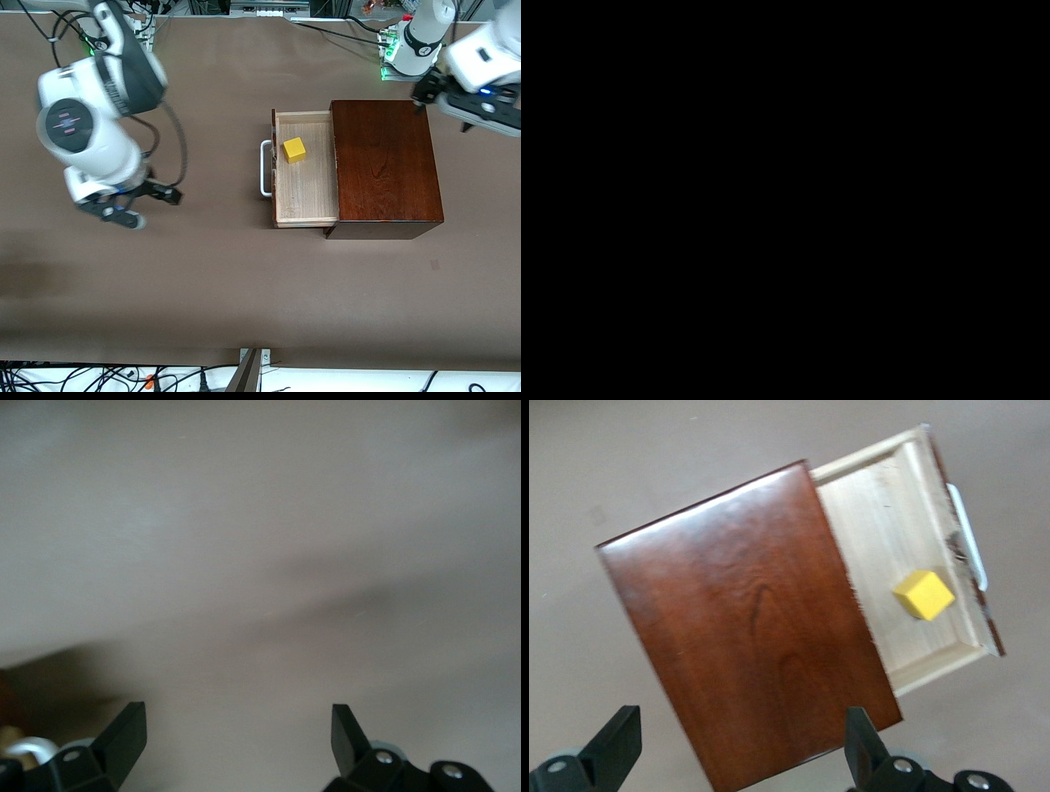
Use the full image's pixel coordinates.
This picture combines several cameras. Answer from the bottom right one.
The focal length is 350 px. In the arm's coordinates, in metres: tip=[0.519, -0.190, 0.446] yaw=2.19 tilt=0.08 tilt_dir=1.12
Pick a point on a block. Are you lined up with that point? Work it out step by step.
Block: pixel (924, 594)
Going straight down, the gripper lands at: (749, 605)
Offset right in the image: about 0.233 m
Offset up in the image: about -0.004 m
Image right, in the arm's axes = (cos(yaw), sin(yaw)) = (cos(2.19), sin(2.19)) = (-0.580, 0.814)
Image up, in the arm's axes = (-sin(yaw), cos(yaw)) = (-0.814, -0.580)
Move = offset right * image right + offset up * image up = 0.233 * (-0.580, 0.814) + (-0.004) * (-0.814, -0.580) = (-0.132, 0.192) m
Goal = tip + move = (0.519, -0.190) + (-0.132, 0.192) = (0.387, 0.002) m
Distance to move = sqrt((-0.132)^2 + 0.192^2) = 0.233 m
Lined up (within 0.02 m)? 0.233 >= 0.02, so no
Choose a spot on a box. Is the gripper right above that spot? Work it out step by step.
Box: pixel (753, 634)
Going straight down, the gripper lands at: (749, 605)
Offset right in the image: about 0.004 m
Offset up in the image: about -0.036 m
Image right, in the arm's axes = (cos(yaw), sin(yaw)) = (cos(2.19), sin(2.19)) = (-0.580, 0.814)
Image up, in the arm's axes = (-sin(yaw), cos(yaw)) = (-0.814, -0.580)
Move = offset right * image right + offset up * image up = 0.004 * (-0.580, 0.814) + (-0.036) * (-0.814, -0.580) = (0.027, 0.024) m
Goal = tip + move = (0.519, -0.190) + (0.027, 0.024) = (0.546, -0.166) m
Distance to move = sqrt(0.027^2 + 0.024^2) = 0.036 m
Lined up (within 0.02 m)? 0.036 >= 0.02, so no
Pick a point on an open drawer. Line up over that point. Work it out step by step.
Open drawer: pixel (906, 545)
Going straight down, the gripper lands at: (749, 605)
Offset right in the image: about 0.228 m
Offset up in the image: about 0.060 m
Image right, in the arm's axes = (cos(yaw), sin(yaw)) = (cos(2.19), sin(2.19)) = (-0.580, 0.814)
Image up, in the arm's axes = (-sin(yaw), cos(yaw)) = (-0.814, -0.580)
Move = offset right * image right + offset up * image up = 0.228 * (-0.580, 0.814) + 0.060 * (-0.814, -0.580) = (-0.181, 0.151) m
Goal = tip + move = (0.519, -0.190) + (-0.181, 0.151) = (0.338, -0.039) m
Distance to move = sqrt((-0.181)^2 + 0.151^2) = 0.236 m
Lined up before the move (within 0.02 m)? 0.236 >= 0.02, so no
